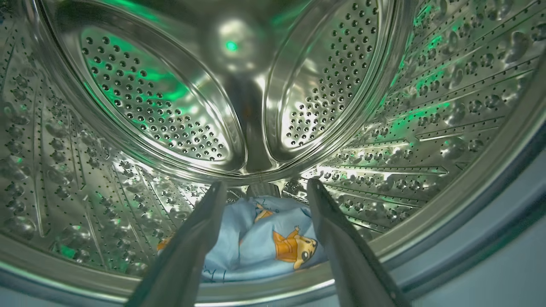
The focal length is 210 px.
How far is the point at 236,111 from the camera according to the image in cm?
35.2

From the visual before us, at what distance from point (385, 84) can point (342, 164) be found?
15.1cm

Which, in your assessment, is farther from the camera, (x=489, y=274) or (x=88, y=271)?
(x=88, y=271)

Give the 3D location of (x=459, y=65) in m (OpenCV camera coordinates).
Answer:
(0.218, -0.096, 0.233)

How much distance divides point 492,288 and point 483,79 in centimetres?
21.2

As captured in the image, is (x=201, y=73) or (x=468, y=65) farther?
(x=201, y=73)

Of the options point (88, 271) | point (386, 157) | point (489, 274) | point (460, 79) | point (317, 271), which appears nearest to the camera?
point (489, 274)

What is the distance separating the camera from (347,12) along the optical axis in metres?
0.30

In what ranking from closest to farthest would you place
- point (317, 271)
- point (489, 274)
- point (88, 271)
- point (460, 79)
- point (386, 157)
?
point (489, 274) → point (88, 271) → point (317, 271) → point (460, 79) → point (386, 157)

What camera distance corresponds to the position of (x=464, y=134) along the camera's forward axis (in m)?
0.23

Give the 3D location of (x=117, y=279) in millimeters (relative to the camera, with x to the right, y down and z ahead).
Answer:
(-110, 95, 144)

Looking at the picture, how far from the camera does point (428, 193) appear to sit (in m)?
0.23

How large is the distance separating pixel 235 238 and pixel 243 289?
0.05 meters

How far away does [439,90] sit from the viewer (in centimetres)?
25.7

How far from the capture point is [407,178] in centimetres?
26.9

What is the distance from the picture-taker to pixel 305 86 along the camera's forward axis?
0.35 m

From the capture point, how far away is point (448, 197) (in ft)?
0.47

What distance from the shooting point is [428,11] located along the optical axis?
258 mm

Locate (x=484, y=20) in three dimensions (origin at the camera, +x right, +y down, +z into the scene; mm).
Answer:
(219, -132, 200)

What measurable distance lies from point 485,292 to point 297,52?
31.4 cm

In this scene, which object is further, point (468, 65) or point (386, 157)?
point (386, 157)

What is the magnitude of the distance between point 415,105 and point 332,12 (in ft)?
0.57

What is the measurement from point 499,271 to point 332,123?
312 mm
